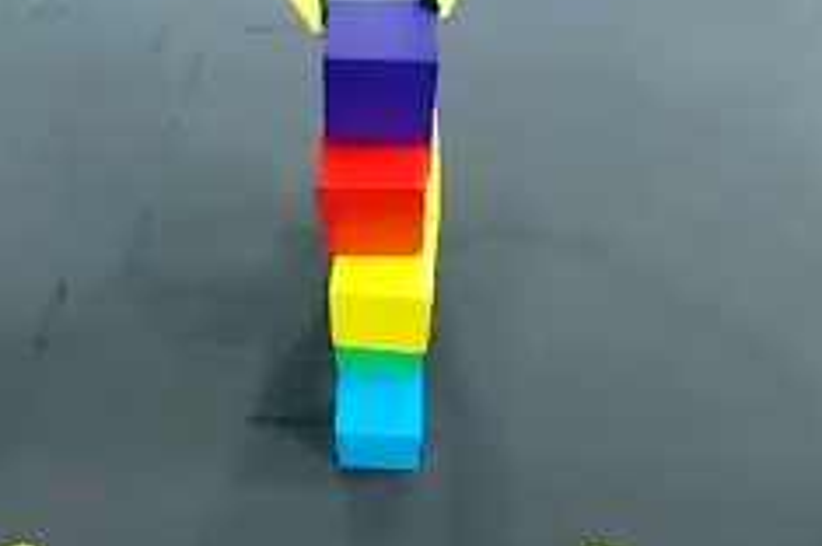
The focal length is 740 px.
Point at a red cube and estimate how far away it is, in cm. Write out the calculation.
Position in the image: (369, 187)
Edges: (372, 255), (376, 146)
Span in the image = √((376 - 372)² + (255 - 146)²) = 109 px
Actual span ≈ 3.1 cm
Distance = focal length · actual span / span in the image = 740 · 3.1 / 109 = 21.0 cm
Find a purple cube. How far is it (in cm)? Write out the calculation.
Position in the image: (379, 40)
Edges: (327, 71), (435, 71)
Span in the image = 435 - 327 = 108 px
Actual span ≈ 2.8 cm
Distance = focal length · actual span / span in the image = 740 · 2.8 / 108 = 19.2 cm
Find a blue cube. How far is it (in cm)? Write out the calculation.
Position in the image: (379, 407)
Edges: (337, 418), (424, 418)
Span in the image = 424 - 337 = 87 px
Actual span ≈ 3.0 cm
Distance = focal length · actual span / span in the image = 740 · 3.0 / 87 = 25.5 cm
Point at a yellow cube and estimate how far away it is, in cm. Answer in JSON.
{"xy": [379, 292], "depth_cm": 21.3}
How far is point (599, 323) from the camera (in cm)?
30.3
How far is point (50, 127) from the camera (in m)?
0.411
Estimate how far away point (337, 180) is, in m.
0.199
